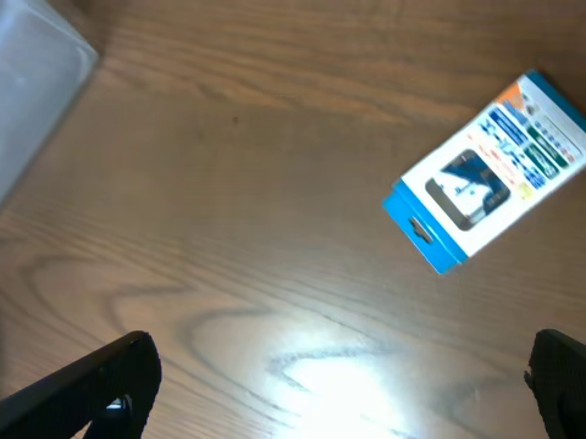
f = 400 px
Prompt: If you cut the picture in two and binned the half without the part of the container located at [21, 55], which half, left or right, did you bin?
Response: Right

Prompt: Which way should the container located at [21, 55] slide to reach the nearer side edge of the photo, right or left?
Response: Left

